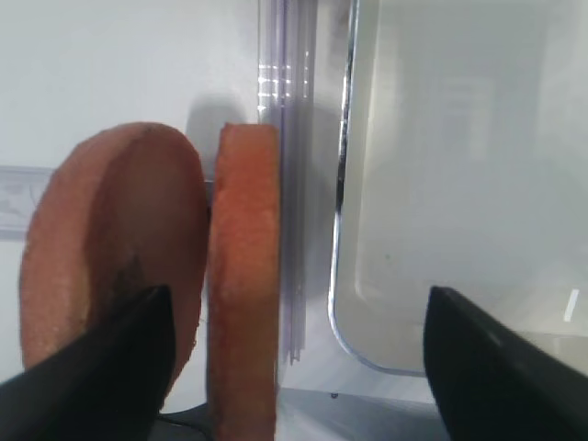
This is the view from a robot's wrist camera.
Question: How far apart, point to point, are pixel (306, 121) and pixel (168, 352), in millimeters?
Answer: 102

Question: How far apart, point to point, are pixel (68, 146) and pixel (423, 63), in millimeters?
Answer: 150

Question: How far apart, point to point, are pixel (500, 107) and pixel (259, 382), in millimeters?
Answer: 133

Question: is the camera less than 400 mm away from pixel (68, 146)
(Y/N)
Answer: Y.

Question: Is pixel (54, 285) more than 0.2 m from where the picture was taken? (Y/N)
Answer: N.

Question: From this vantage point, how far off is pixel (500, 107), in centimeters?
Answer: 17

